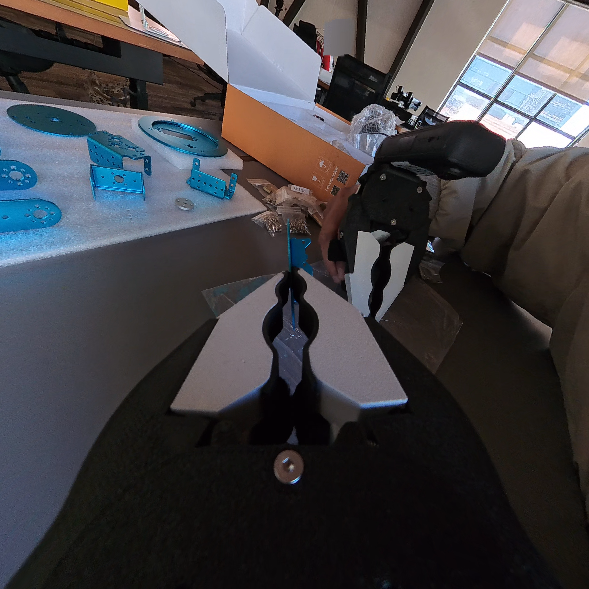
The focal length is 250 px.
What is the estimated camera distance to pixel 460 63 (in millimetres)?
4548

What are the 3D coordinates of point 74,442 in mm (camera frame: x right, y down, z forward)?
(-113, 76, 127)

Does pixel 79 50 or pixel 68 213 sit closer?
pixel 68 213

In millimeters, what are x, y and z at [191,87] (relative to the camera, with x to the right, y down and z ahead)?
(-1356, -2719, 3247)

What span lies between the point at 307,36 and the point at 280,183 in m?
4.369

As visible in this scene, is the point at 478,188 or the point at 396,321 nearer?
the point at 396,321

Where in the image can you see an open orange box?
(280, 143)

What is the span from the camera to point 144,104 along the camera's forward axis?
3.969 feet

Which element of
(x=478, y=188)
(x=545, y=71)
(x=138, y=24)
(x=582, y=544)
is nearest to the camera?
(x=582, y=544)

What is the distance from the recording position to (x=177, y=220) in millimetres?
264

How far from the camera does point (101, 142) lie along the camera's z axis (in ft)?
0.864

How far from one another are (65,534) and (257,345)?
0.179 ft

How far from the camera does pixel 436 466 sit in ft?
0.175

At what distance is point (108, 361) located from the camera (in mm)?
157

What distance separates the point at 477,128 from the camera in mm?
150

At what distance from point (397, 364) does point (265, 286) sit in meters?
0.064

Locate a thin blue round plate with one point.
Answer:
(289, 248)

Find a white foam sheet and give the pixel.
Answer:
(95,236)

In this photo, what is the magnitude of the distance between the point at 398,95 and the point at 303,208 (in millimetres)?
4414

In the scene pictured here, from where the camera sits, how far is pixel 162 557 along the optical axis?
0.039 m
